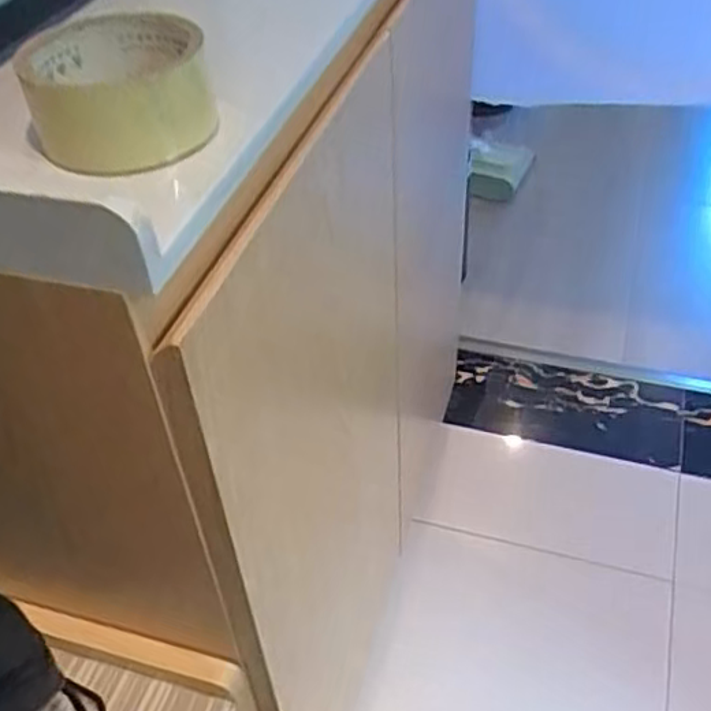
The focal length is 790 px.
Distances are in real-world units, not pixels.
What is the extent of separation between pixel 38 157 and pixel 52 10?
0.172m

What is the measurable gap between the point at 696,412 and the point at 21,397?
4.251 feet

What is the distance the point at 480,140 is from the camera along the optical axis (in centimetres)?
184.7

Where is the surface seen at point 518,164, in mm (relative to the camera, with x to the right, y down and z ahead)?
(433, -505, 2101)

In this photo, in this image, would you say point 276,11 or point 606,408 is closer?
point 276,11

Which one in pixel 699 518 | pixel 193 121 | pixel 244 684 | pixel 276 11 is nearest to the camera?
pixel 193 121

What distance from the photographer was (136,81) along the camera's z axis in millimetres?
348

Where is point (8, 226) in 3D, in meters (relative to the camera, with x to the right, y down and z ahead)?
(-0.140, -0.052, 0.323)

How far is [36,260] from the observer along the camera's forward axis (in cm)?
33.1

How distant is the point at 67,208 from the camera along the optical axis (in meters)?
0.304

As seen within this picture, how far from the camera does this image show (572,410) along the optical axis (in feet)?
4.790

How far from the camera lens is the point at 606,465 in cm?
131.0

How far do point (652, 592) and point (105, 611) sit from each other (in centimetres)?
83.7

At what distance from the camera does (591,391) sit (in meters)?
1.484

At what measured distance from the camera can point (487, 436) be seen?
4.456 feet

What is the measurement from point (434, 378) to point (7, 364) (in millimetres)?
1126

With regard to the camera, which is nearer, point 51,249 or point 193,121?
point 51,249

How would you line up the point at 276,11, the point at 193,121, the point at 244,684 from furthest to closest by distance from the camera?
the point at 244,684
the point at 276,11
the point at 193,121

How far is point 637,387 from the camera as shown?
4.921ft

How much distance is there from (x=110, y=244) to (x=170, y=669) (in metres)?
0.371

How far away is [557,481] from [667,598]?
23.9 cm

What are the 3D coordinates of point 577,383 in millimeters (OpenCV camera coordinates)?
(420, 53, 1498)
